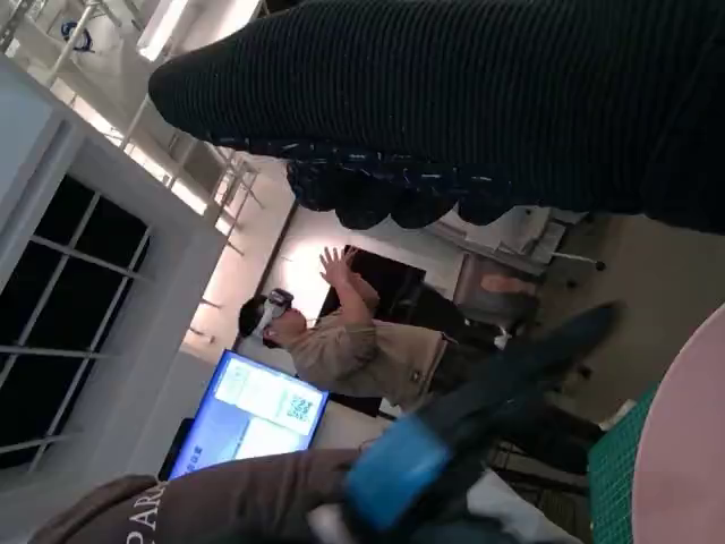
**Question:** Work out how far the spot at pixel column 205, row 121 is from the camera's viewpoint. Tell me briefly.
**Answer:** Roughly 107 mm from the viewpoint.

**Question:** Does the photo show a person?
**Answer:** Yes

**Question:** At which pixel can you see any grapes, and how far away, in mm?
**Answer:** I can't find the grapes in this picture.

